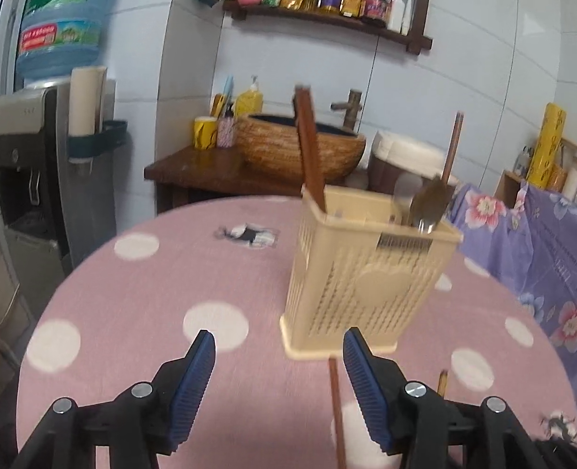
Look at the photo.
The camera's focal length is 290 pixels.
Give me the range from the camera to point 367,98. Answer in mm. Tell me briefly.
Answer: Point 367,98 is at a depth of 988 mm.
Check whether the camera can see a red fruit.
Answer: No.
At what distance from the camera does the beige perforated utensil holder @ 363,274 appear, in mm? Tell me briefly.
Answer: The estimated depth of the beige perforated utensil holder @ 363,274 from the camera is 224 mm.
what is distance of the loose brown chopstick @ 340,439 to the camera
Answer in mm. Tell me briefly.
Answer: Along the camera's viewing axis, the loose brown chopstick @ 340,439 is 197 mm out.
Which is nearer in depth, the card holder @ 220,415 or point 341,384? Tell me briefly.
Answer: I don't see any card holder in this image.
